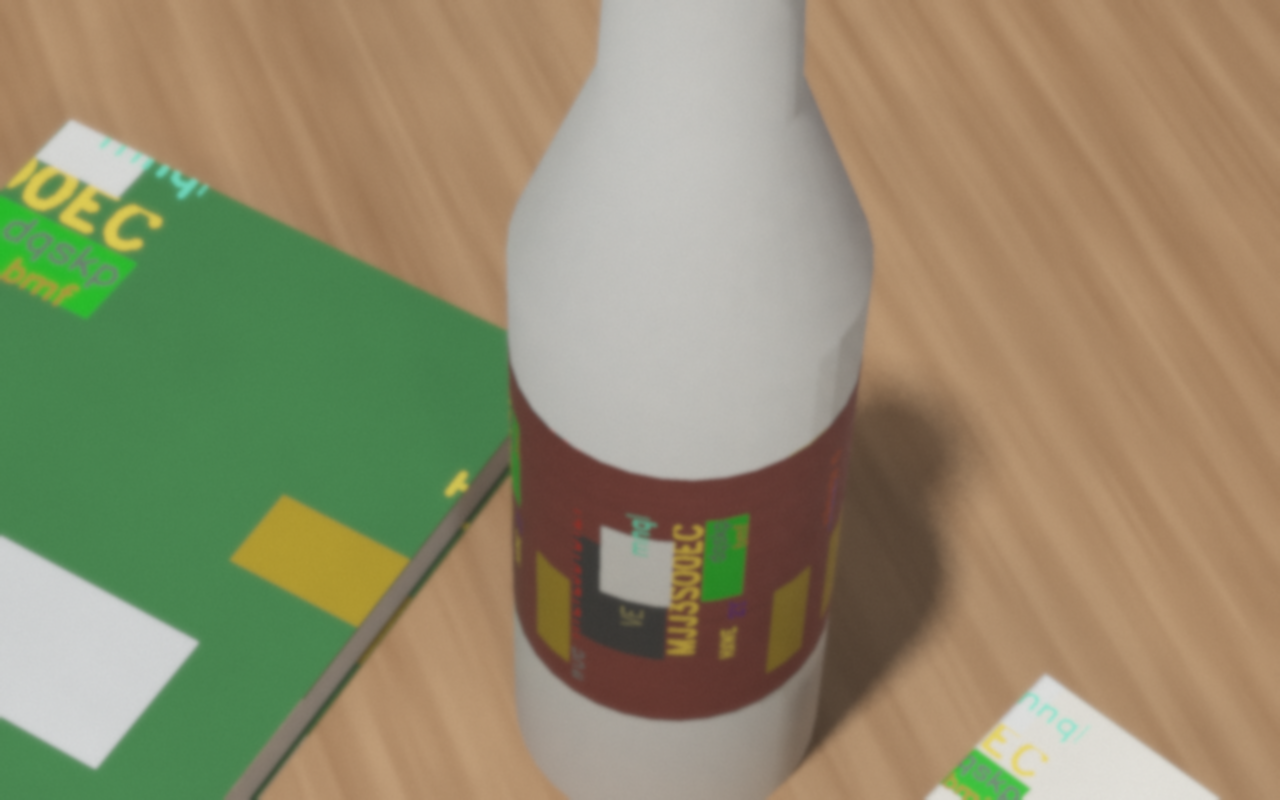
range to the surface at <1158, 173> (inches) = 27.1
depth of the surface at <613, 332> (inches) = 18.5
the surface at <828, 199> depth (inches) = 18.5
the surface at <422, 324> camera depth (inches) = 25.1
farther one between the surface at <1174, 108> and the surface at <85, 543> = surface at <1174, 108>
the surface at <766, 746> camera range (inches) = 22.4
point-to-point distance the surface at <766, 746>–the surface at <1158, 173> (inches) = 7.6
